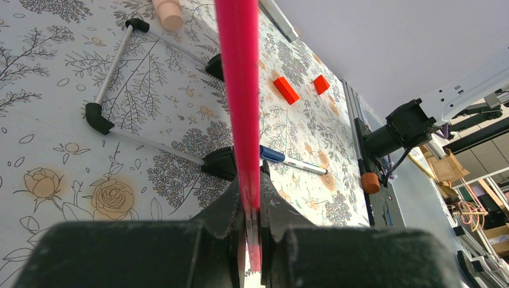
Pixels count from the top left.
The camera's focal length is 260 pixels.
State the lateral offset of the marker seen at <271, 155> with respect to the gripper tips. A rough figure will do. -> Just about 2 cm right.
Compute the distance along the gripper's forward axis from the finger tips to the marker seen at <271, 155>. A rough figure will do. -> 11 cm forward.
